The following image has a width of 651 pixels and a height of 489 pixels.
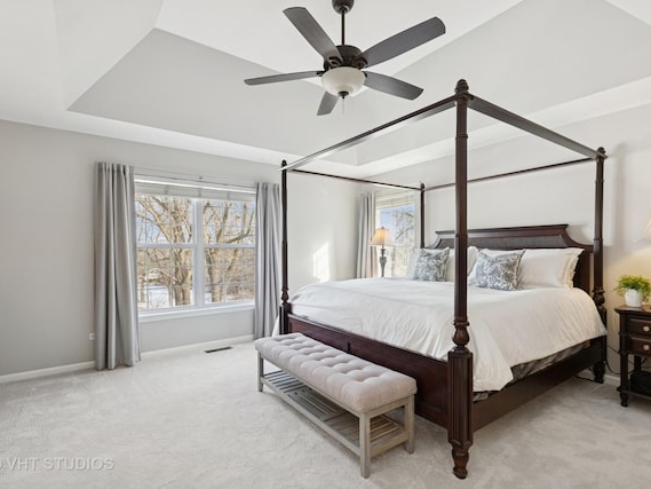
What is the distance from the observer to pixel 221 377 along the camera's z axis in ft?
11.4

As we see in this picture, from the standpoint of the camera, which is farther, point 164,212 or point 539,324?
point 164,212

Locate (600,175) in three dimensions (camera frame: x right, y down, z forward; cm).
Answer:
(248, -62, 330)

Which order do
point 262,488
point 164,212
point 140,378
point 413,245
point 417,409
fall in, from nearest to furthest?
point 262,488 < point 417,409 < point 140,378 < point 164,212 < point 413,245

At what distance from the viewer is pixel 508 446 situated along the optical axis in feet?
7.50

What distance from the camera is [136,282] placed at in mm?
3987

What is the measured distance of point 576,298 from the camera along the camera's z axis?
3.09 m

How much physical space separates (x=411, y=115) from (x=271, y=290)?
332cm

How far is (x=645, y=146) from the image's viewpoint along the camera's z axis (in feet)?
10.5

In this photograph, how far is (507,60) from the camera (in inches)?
128

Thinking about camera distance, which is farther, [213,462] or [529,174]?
[529,174]

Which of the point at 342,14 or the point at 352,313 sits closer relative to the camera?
the point at 342,14

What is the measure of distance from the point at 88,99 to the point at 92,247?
1532 mm

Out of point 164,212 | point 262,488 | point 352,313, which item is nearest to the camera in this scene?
point 262,488

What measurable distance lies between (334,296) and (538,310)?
1.56 meters

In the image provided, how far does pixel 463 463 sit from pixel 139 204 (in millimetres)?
4071

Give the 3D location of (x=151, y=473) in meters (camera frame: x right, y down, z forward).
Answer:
(-0.98, 1.29, 1.99)

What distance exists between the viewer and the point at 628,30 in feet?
8.82

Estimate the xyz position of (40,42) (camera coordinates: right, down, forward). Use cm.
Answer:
(-187, -132, 230)

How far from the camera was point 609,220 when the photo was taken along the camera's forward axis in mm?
3419

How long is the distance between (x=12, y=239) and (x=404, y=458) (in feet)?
12.9

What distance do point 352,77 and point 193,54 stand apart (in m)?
1.95

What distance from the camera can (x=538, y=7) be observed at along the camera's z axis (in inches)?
112
